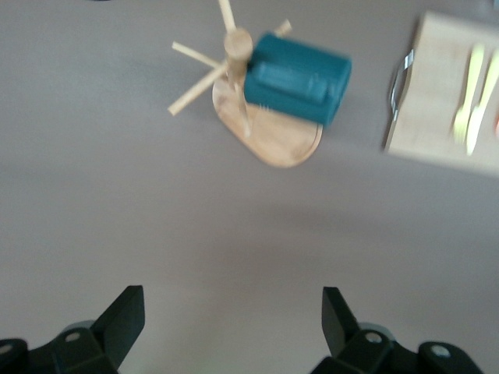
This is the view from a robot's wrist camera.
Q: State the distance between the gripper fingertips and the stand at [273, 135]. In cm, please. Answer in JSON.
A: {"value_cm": 42.1}
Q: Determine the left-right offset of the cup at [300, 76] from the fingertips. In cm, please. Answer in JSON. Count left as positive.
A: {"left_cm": -5.6}
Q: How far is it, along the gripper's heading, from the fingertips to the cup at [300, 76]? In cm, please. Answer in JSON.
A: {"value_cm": 13.5}
